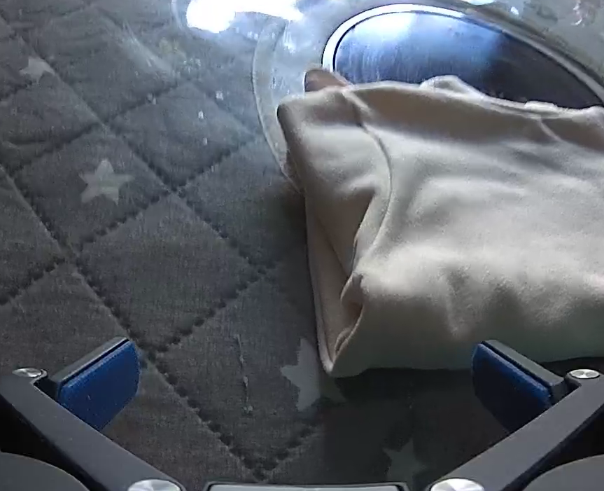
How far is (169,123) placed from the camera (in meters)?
0.241

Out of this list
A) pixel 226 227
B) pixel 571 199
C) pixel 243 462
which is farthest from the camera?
pixel 571 199

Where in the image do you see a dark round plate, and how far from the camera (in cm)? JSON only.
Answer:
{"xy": [458, 54], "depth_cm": 34.0}

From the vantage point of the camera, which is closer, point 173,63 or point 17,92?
point 17,92

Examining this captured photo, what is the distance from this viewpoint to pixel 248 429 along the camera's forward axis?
16.3cm

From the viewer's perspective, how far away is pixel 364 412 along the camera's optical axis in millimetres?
173

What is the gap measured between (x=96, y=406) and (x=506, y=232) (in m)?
0.168

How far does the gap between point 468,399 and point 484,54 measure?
0.883 feet

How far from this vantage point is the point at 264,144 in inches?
9.60

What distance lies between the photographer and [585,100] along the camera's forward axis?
0.346m

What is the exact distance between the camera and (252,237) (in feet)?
0.688

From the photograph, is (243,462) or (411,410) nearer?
(243,462)

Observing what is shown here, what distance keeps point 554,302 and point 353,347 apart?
0.268ft

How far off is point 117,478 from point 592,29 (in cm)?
55.7

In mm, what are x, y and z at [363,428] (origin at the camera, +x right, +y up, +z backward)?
(21, -63, -170)

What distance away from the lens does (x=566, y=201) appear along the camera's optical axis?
9.23 inches

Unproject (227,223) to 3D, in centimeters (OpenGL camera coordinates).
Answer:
(-3.1, 0.9, -21.2)

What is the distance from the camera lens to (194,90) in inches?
10.22
